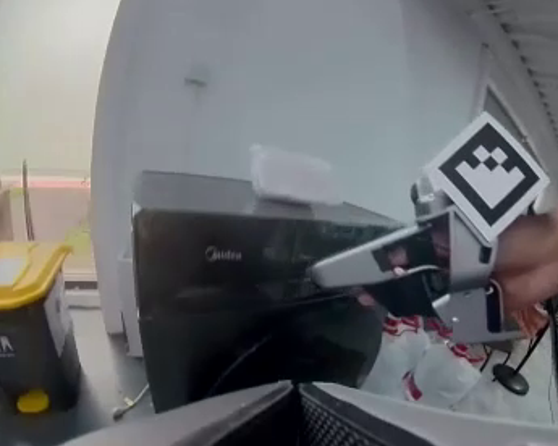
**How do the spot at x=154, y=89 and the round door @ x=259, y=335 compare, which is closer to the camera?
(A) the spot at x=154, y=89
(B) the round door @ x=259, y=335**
B

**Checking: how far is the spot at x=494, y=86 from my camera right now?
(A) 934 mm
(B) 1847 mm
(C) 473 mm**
B

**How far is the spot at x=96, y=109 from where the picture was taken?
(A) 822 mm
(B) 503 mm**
A

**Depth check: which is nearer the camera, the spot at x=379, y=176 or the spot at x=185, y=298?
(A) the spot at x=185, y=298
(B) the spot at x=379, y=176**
A

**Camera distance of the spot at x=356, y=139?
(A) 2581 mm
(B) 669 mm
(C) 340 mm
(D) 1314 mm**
D

